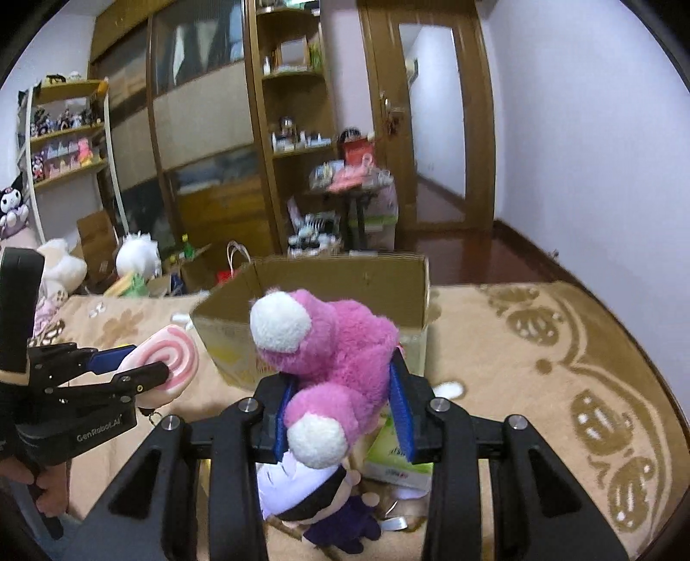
(1) The box at pixel x=315, y=281 further away than the pink bear plush at pixel x=332, y=345? (Y/N)
Solution: Y
(2) The spot at x=310, y=219 further away than the spot at x=260, y=365? (Y/N)
Solution: Y
(3) The spot at x=418, y=190 further away than the spot at x=431, y=410? (Y/N)
Solution: Y
